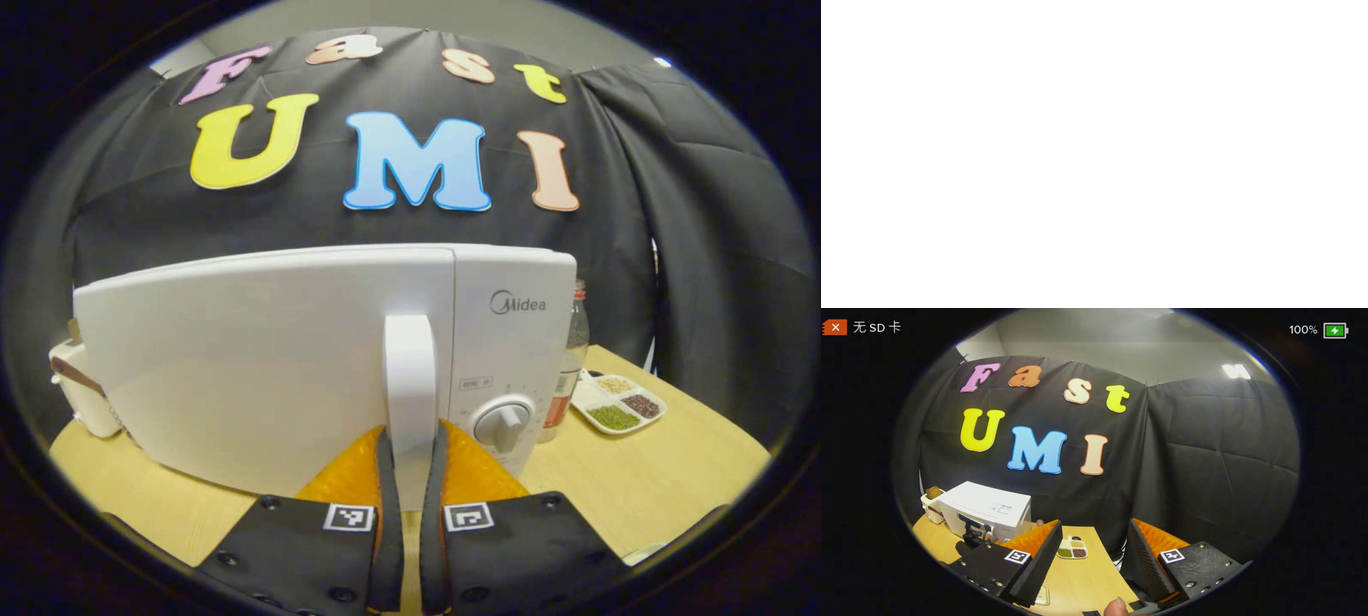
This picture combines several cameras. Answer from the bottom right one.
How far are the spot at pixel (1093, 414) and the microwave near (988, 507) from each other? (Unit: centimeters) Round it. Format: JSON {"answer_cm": 80}
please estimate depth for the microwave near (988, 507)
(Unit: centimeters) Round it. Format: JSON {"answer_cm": 39}
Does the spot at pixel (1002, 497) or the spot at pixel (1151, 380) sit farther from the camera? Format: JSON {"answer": "spot at pixel (1151, 380)"}
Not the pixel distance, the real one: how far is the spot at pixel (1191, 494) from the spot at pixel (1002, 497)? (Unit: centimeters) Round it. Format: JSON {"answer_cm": 89}
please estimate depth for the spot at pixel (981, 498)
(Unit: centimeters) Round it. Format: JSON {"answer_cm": 42}
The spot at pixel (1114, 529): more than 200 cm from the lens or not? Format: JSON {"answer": false}
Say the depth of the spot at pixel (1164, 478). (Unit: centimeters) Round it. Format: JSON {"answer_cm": 73}
